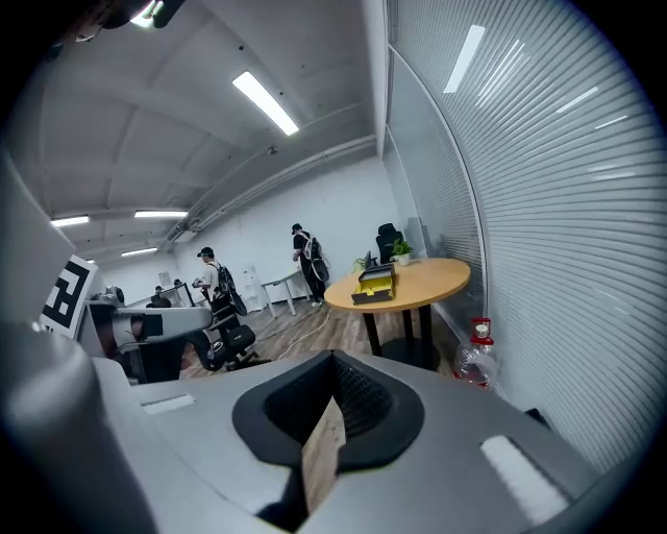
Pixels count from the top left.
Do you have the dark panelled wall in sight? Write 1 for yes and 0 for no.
0
Find the box and give the pixel. Not visible? Then just say "n/a".
column 377, row 283
Range to the point at column 278, row 237? (Unit: m)
The estimated depth of the point at column 278, row 237 from the camera is 3.6 metres.
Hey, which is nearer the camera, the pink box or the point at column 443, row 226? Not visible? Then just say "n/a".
n/a
